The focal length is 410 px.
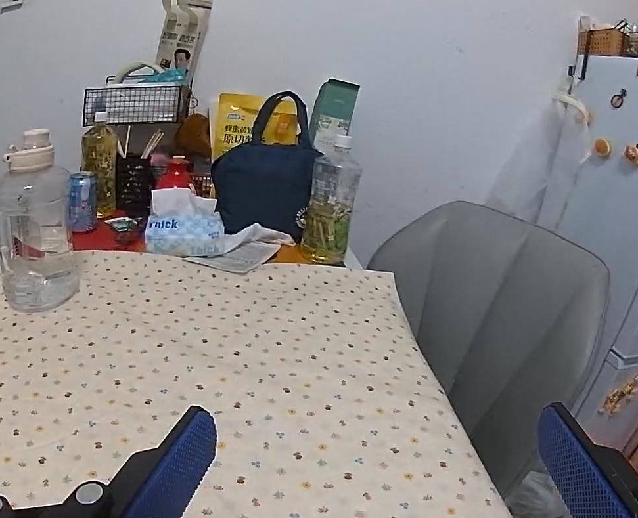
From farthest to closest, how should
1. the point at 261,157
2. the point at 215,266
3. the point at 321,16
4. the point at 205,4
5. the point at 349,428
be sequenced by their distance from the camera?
the point at 321,16 → the point at 205,4 → the point at 261,157 → the point at 215,266 → the point at 349,428

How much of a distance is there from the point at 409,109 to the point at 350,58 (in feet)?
0.736

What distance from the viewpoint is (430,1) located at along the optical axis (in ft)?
3.145

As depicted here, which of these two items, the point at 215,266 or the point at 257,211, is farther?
the point at 257,211

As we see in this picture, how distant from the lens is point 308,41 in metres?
0.970

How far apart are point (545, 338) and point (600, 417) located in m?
0.687

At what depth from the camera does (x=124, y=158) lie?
2.792 ft

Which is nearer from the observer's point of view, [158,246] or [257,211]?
[158,246]

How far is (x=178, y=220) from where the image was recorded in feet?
2.158

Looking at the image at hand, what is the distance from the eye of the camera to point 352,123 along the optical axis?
42.14 inches

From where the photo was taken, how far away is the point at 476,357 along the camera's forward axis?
682mm

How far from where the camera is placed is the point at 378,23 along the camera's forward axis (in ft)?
3.189

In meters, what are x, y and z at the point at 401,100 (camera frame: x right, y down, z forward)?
(0.219, -0.453, 1.065)

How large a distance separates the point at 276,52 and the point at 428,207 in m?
0.641

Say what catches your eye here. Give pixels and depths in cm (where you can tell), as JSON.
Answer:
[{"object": "navy bag", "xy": [263, 184], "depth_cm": 75.4}, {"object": "tissue box", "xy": [184, 233], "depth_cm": 64.8}, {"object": "clear water bottle", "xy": [33, 230]}, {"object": "dotted tablecloth", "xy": [256, 374], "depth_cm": 41.2}, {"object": "blue can", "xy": [82, 200], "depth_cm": 69.2}, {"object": "tea bottle", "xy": [332, 203], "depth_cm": 70.5}]

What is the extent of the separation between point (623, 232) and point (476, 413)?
694 millimetres

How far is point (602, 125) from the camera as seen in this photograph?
37.09 inches

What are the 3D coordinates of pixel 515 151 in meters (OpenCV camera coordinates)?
(0.617, -0.360, 1.158)
